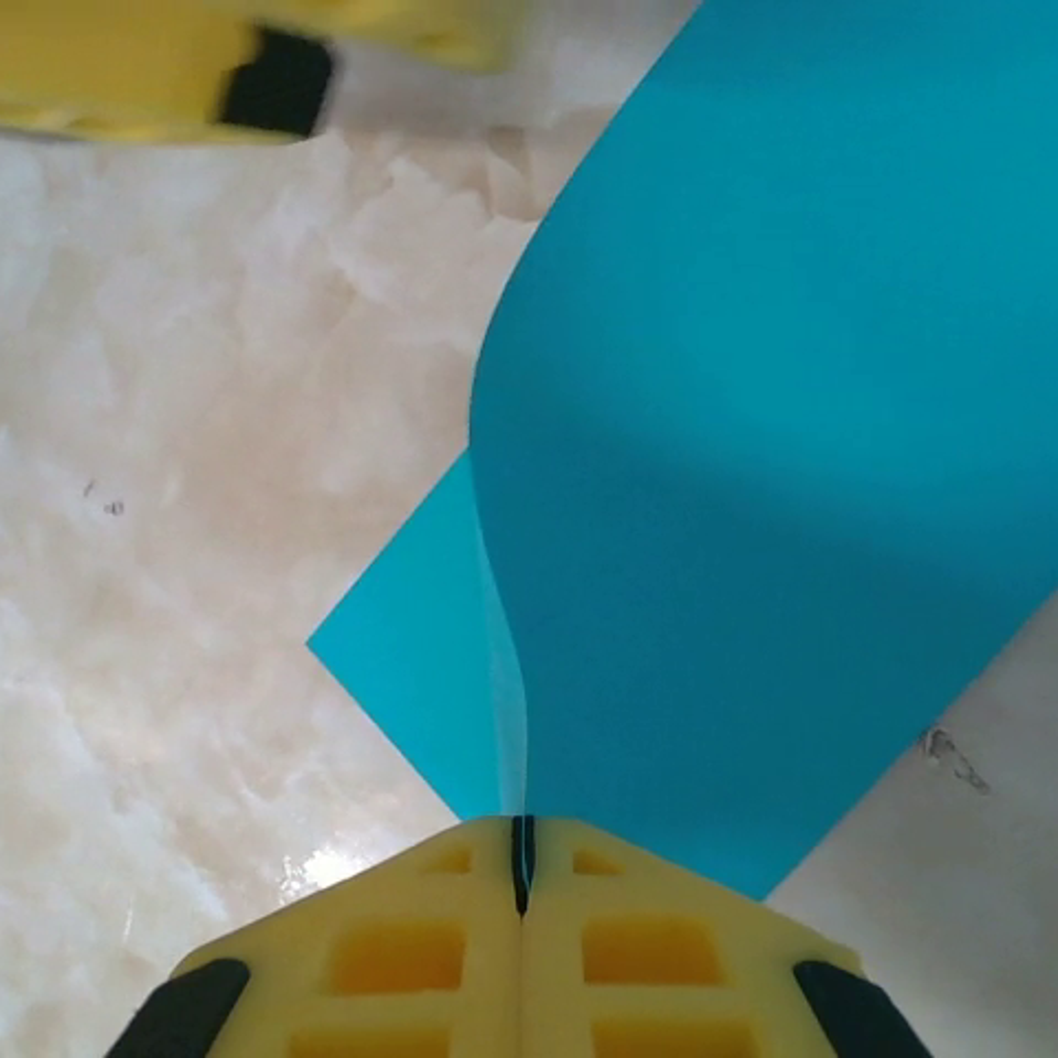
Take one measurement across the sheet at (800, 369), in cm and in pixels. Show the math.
Physical size ≈ 11.5 cm
Endpoints: (582, 164), (1044, 599)
Size in pixels = √((1044 - 582)² + (599 - 164)²) = 635 px
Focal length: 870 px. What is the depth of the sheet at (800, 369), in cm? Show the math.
Depth = focal length · physical size / size in pixels = 870 · 11.5 / 635 = 15.8 cm
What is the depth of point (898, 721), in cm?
13.8
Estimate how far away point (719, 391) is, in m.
0.157
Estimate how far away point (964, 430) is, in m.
0.141
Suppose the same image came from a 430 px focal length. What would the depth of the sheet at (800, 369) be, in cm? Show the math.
Depth = focal length · physical size / size in pixels = 430 · 11.5 / 635 = 7.8 cm
